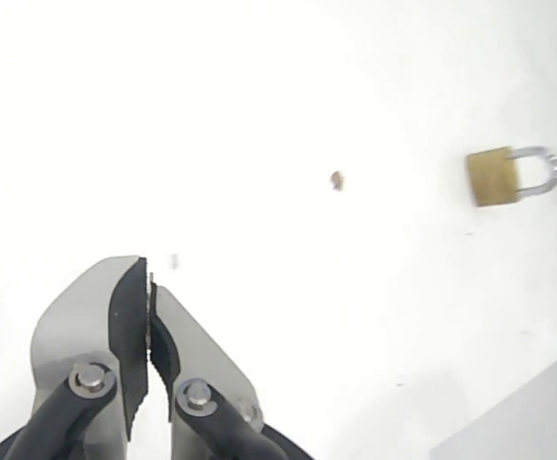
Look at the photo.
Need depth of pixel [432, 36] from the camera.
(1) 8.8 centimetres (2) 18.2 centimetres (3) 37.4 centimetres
(3) 37.4 centimetres

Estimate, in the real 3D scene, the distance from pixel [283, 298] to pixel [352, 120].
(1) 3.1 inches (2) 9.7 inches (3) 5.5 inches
(3) 5.5 inches

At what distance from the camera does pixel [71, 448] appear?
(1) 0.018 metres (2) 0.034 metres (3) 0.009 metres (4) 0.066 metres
(4) 0.066 metres

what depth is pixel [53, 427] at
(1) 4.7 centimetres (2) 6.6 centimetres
(2) 6.6 centimetres

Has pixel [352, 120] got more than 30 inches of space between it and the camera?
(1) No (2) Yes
(1) No

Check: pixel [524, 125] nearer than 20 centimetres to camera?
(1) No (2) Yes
(1) No

